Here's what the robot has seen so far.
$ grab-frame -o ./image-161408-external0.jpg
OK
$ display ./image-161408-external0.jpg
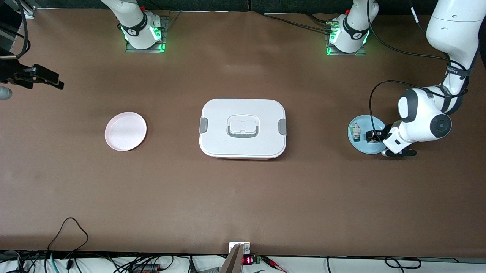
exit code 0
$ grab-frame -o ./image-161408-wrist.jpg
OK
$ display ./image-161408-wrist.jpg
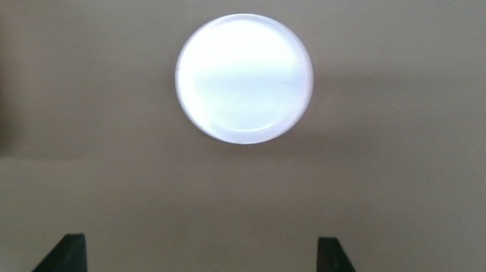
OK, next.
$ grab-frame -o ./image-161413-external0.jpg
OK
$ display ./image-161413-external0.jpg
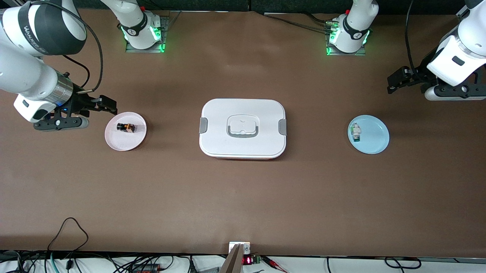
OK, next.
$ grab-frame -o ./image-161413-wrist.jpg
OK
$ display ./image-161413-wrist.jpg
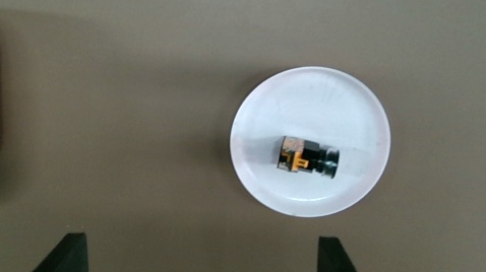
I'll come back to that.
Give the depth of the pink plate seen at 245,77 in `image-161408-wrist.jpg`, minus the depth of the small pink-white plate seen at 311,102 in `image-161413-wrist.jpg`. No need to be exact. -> 4 inches
